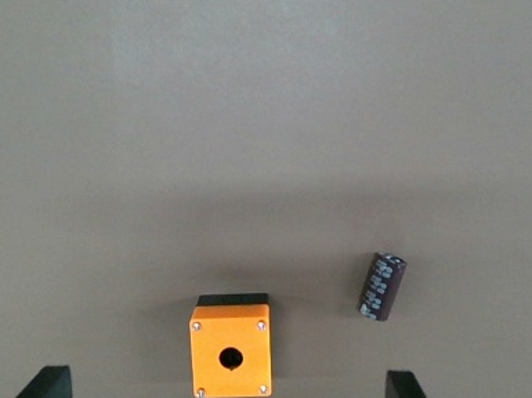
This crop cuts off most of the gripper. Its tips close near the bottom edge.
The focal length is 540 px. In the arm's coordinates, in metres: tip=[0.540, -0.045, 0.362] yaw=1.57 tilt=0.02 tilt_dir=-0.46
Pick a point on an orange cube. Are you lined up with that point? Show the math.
Orange cube: pixel (227, 350)
Going straight down, the gripper lands at: (257, 200)
Offset right in the picture ≈ -0.029 m
Offset up in the picture ≈ -0.132 m
Picture right, in the arm's axes = (cos(yaw), sin(yaw)) = (cos(1.57), sin(1.57)) = (0.001, 1.000)
Picture up, in the arm's axes = (-sin(yaw), cos(yaw)) = (-1.000, 0.001)
Move = offset right · picture right + offset up · picture up = -0.029 · (0.001, 1.000) + (-0.132) · (-1.000, 0.001) = (0.132, -0.029) m
New position = tip + move = (0.540, -0.045) + (0.132, -0.029) = (0.672, -0.074) m
Distance to move = √(0.132² + (-0.029)²) = 0.135 m
Lined up (within 0.02 m)? 0.135 ≥ 0.02, so no
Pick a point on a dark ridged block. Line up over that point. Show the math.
Dark ridged block: pixel (383, 288)
Going straight down, the gripper lands at: (257, 200)
Offset right in the picture ≈ 0.120 m
Offset up in the picture ≈ -0.083 m
Picture right, in the arm's axes = (cos(yaw), sin(yaw)) = (cos(1.57), sin(1.57)) = (0.001, 1.000)
Picture up, in the arm's axes = (-sin(yaw), cos(yaw)) = (-1.000, 0.001)
Move = offset right · picture right + offset up · picture up = 0.120 · (0.001, 1.000) + (-0.083) · (-1.000, 0.001) = (0.083, 0.120) m
New position = tip + move = (0.540, -0.045) + (0.083, 0.120) = (0.623, 0.075) m
Distance to move = √(0.083² + 0.120²) = 0.146 m
Lined up before the move (within 0.02 m)? 0.146 ≥ 0.02, so no
